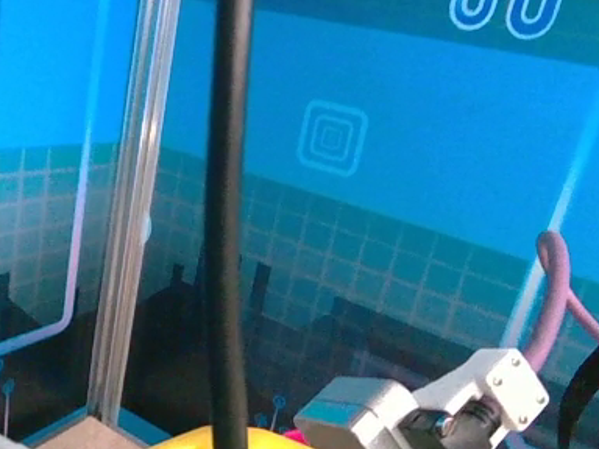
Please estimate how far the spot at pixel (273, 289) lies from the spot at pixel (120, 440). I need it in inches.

Somewhere around 12.5in.

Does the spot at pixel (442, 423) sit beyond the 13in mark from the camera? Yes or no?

No.

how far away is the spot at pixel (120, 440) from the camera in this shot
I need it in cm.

About 82.1cm.

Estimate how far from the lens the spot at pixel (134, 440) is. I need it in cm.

It's 86.3cm away.

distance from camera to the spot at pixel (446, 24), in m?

0.622m, roughly.

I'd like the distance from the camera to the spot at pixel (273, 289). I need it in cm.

Approximately 75.8cm.

